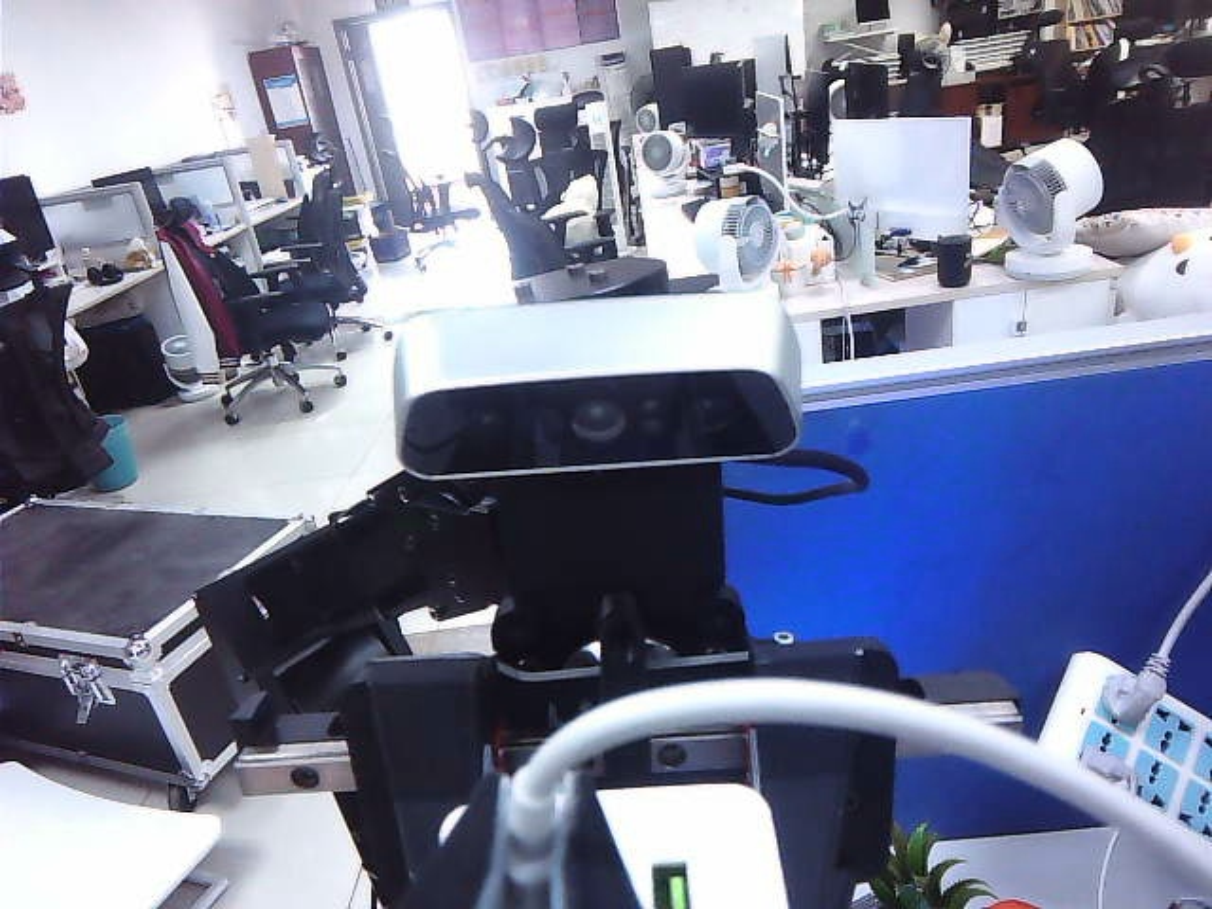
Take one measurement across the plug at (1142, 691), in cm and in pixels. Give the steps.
Real size ~ 4.5 cm
Edge pixels: (1108, 709), (1164, 681)
Size in the image = sqrt((1164 - 1108)**2 + (709 - 681)**2) = 63 px
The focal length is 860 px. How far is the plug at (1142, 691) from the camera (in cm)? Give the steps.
Distance = focal length * real size / size in the image = 860 * 4.5 / 63 = 61.4 cm
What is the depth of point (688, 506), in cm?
18.9
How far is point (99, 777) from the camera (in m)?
1.896
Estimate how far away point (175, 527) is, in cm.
217.5
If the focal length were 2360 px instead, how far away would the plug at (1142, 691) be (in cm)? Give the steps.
Distance = focal length * real size / size in the image = 2360 * 4.5 / 63 = 168.6 cm
